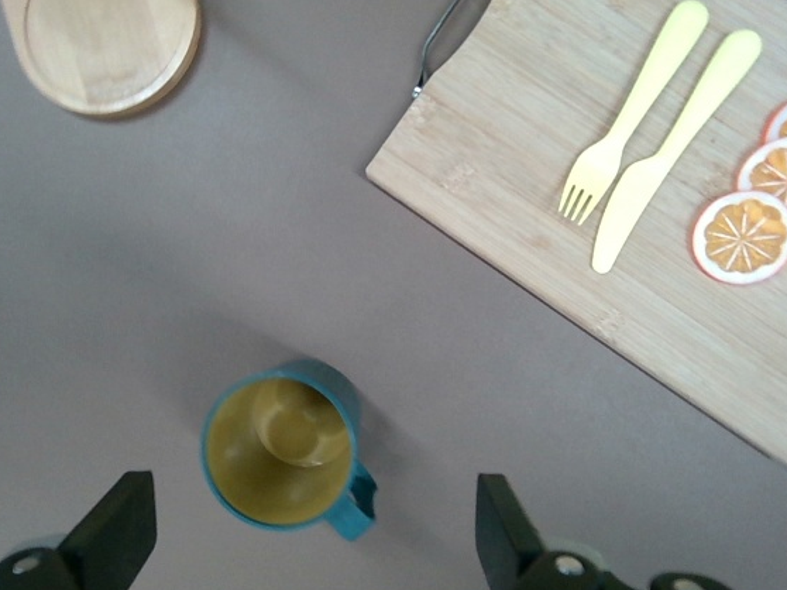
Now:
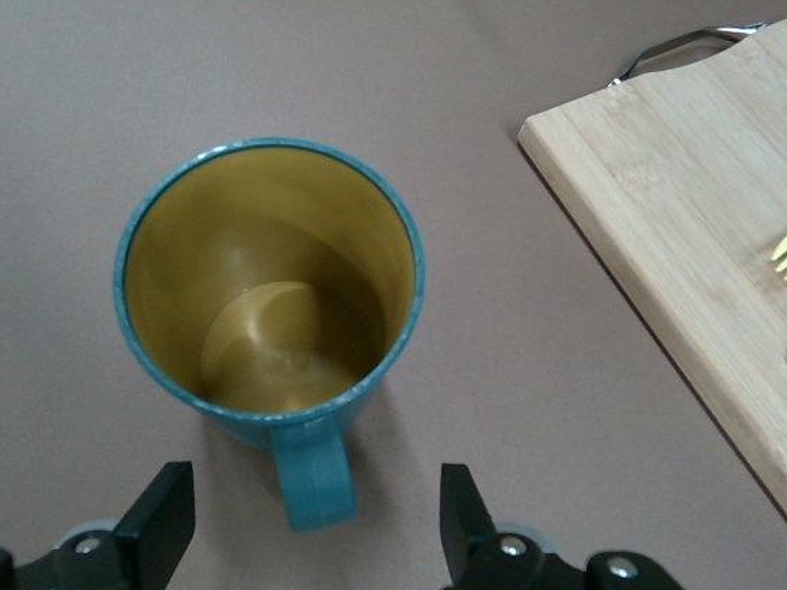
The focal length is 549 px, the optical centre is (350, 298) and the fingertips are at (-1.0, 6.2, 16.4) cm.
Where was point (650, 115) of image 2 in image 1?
[449, 114]
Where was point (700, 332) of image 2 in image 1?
[533, 275]
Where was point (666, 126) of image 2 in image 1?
[464, 118]
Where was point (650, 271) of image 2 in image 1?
[489, 248]
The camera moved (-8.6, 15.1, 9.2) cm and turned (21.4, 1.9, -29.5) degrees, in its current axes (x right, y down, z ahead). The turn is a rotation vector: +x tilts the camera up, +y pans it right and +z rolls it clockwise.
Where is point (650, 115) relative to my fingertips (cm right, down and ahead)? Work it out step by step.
In image 1: (449, 114)
Lens distortion: small
Corrected for the turn = (449, 114) rotated by (-21.4, -1.9, 29.5) degrees = (451, 382)
Disparity in y = 382 - 115 = 267 px
Pixels from centre = 382 - 298 = 84 px
Depth = (focal length × move down - pixels from centre × move ahead) / disparity = (549 × 15.1 - 84 × 9.2) / 267 = (8289.9 - 772.8) / 267 = 7517.1 / 267 = 28.2 cm
Right of the camera ≈ 15.6 cm
Down from the camera ≈ -9.5 cm
From the fingertips = (right, down, depth) - fingertips = (15.6, -9.5, 28.2) - (-1.0, 6.2, 16.4) = (16.6, -15.7, 11.8) cm
Would closing now pinch that exact spot? no
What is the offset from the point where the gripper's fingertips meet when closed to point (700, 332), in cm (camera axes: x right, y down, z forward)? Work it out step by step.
In image 1: (533, 275)
Lens distortion: small
Corrected for the turn = (533, 275) rotated by (-21.4, -1.9, 29.5) degrees = (460, 576)
Disparity in y = 576 - 332 = 244 px
Pixels from centre = 576 - 298 = 278 px
Depth = (focal length × move down - pixels from centre × move ahead) / disparity = (549 × 15.1 - 278 × 9.2) / 244 = (8289.9 - 2557.6) / 244 = 5732.3 / 244 = 23.5 cm
Right of the camera ≈ 15.2 cm
Down from the camera ≈ 1.5 cm
From the fingertips = (right, down, depth) - fingertips = (15.2, 1.5, 23.5) - (-1.0, 6.2, 16.4) = (16.2, -4.7, 7.1) cm
Would closing now pinch that exact spot? no
